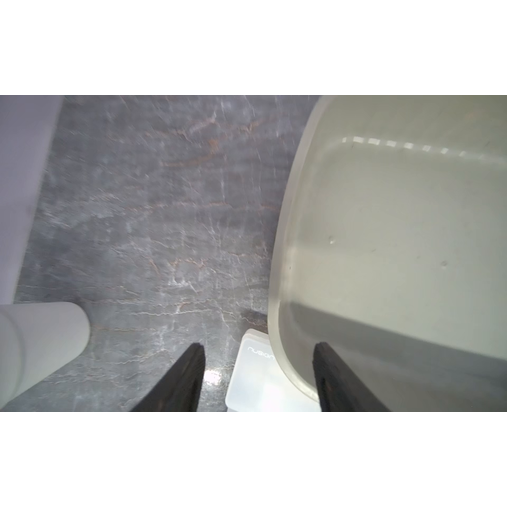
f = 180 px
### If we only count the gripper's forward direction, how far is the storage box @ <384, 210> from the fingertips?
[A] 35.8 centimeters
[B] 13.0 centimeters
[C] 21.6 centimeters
[B]

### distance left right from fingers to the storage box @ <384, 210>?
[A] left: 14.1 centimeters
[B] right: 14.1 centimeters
[B]

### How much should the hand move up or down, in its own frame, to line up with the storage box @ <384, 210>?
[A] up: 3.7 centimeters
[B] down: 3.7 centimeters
[A]

